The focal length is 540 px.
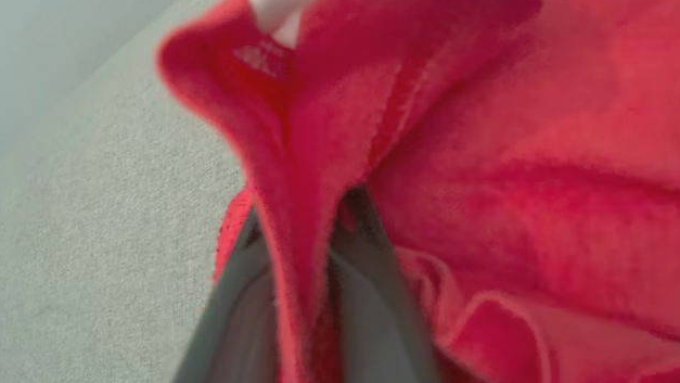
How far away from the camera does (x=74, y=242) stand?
369mm

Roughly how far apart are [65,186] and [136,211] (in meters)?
0.128

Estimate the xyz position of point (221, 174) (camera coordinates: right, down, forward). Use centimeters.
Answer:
(-6.1, -0.9, 27.6)

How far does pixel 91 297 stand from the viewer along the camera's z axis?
0.333 m

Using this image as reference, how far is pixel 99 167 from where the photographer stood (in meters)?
0.378

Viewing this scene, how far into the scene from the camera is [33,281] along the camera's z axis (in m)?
0.403

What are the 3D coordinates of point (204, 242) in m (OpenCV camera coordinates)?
(-0.068, 0.026, 0.271)

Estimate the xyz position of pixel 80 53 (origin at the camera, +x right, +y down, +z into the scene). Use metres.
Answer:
(-0.390, -0.206, 0.761)

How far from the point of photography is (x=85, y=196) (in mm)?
378

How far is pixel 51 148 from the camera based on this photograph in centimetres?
45.9

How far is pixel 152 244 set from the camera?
302mm

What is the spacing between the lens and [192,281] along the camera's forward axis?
269 mm

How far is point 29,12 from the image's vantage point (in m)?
0.658
